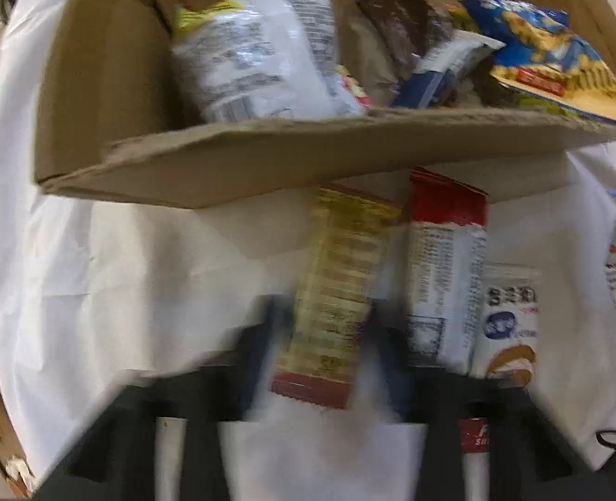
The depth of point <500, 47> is 86 mm.
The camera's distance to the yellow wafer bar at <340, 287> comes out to 114 mm.
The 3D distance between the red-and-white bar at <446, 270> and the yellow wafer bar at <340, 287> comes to 46 mm.
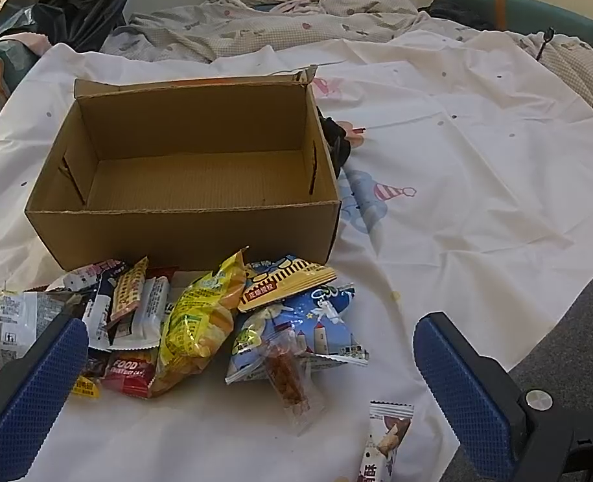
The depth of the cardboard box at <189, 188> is 455 mm.
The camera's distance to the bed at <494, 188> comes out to 438 mm.
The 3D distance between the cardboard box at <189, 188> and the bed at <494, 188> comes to 366 mm.
